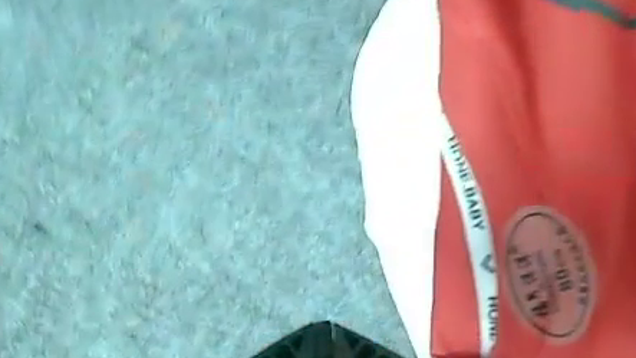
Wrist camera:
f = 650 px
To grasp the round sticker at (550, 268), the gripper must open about 2.4 centimeters.
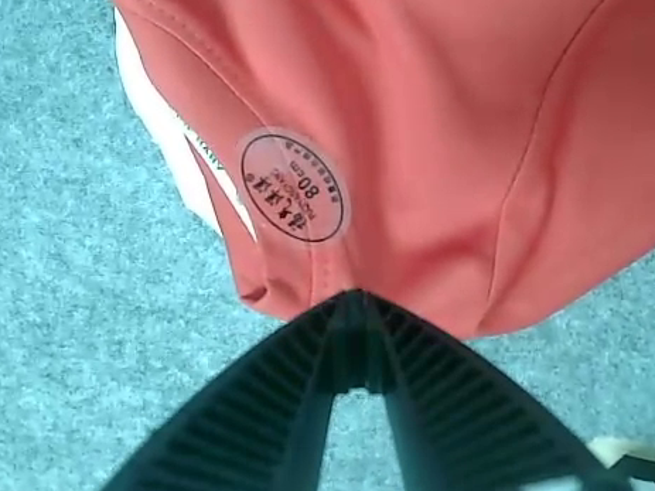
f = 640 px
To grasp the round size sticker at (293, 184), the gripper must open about 2.2 centimeters.
